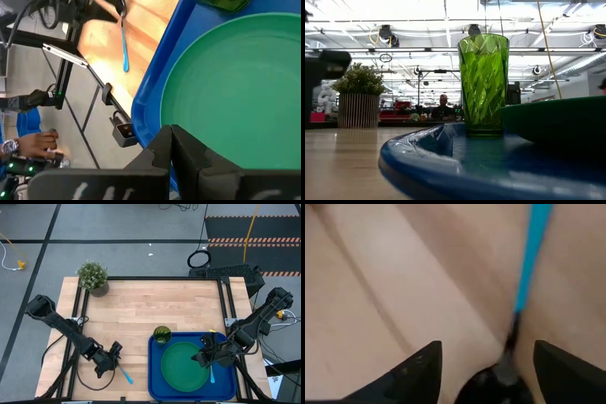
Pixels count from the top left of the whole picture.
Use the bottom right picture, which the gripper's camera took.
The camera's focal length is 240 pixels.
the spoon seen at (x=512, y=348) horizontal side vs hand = right
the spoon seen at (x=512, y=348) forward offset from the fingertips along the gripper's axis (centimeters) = 1.2
